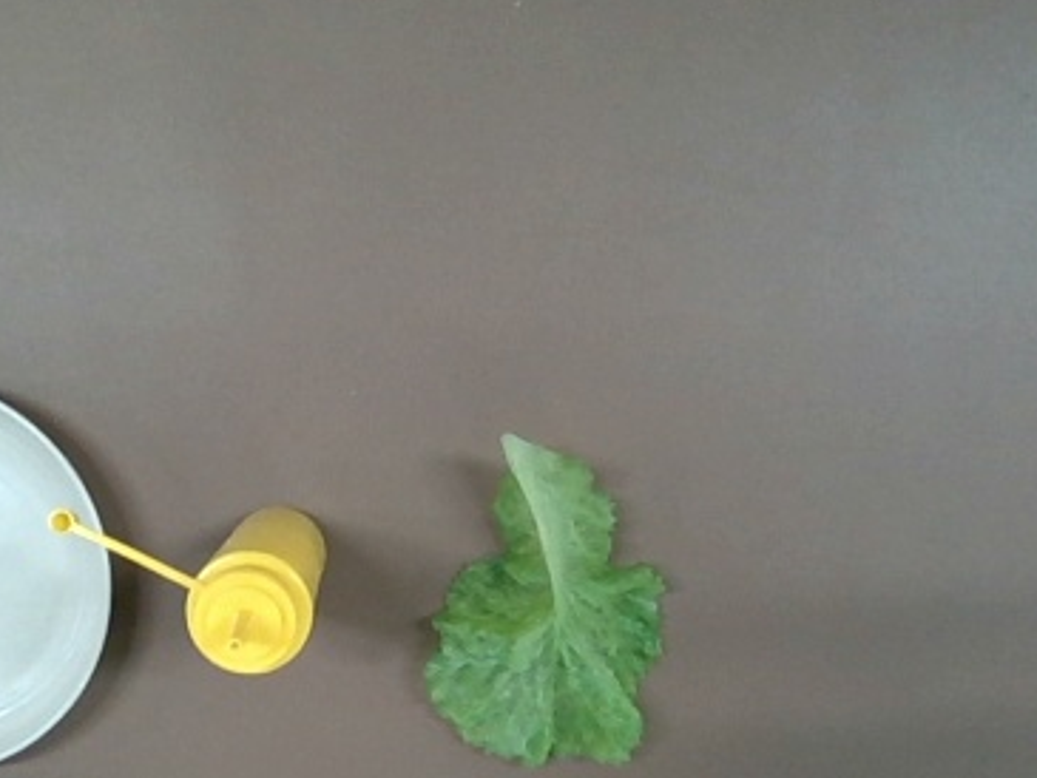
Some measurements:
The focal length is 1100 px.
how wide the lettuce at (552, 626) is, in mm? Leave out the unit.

109

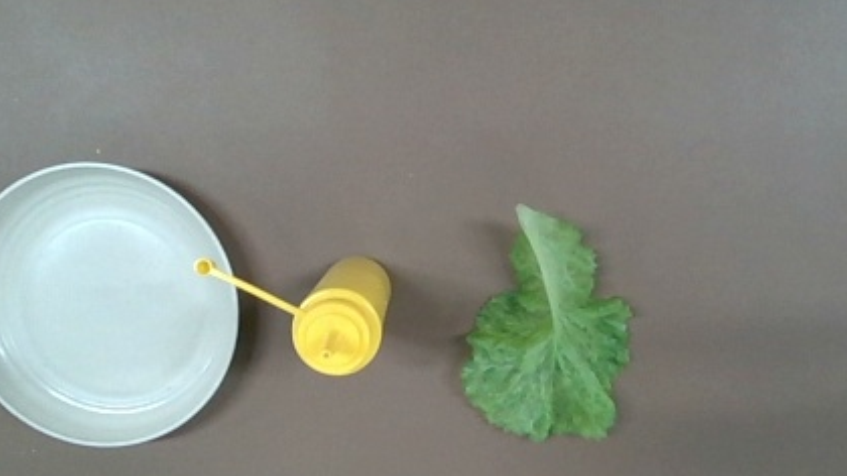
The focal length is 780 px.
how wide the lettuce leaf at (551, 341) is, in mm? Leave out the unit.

106

